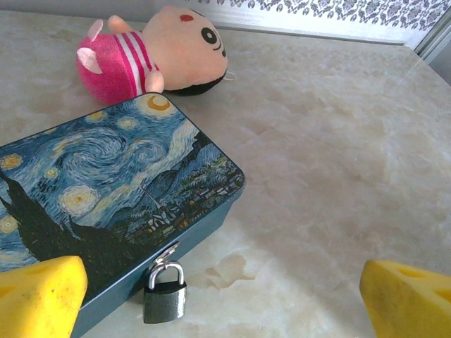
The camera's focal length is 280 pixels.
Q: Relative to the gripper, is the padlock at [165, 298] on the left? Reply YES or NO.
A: YES
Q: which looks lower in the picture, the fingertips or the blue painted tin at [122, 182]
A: In the picture, the fingertips appear lower than the blue painted tin at [122, 182].
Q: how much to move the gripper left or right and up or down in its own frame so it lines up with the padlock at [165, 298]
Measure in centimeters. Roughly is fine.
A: It's 4cm left and 10cm down in the gripper's frame.
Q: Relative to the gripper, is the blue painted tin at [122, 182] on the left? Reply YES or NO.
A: YES
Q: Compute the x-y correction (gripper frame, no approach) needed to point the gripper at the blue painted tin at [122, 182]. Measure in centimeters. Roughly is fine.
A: Shift 7cm left and 2cm down.
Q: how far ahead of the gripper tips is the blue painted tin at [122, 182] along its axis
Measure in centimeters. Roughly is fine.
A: 10cm.
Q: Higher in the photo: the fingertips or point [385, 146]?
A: In the photo, point [385, 146] appears higher than the fingertips.
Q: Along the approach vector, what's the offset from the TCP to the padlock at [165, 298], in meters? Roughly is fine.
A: Looks like 0.07m.
